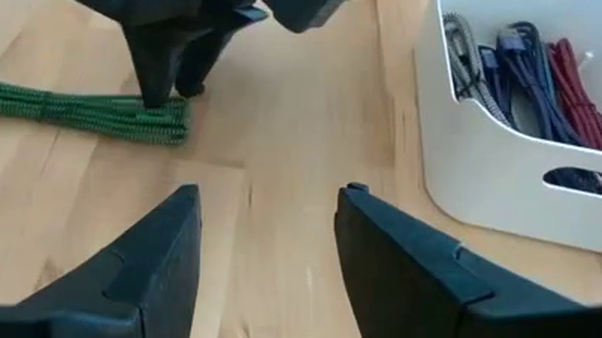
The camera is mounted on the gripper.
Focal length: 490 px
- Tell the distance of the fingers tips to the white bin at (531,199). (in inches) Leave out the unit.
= 8
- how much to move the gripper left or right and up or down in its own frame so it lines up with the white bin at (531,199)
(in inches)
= 6 right / 3 down
